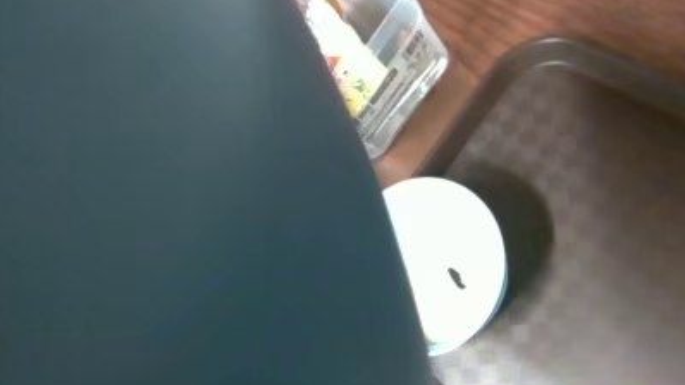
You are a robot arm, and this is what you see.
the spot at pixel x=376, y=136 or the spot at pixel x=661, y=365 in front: The spot at pixel x=661, y=365
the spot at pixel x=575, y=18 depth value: 41.2 centimeters
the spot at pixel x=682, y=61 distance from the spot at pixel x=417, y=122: 18.9 centimeters
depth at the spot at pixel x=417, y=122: 45.8 centimeters
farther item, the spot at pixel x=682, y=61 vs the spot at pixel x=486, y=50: The spot at pixel x=486, y=50
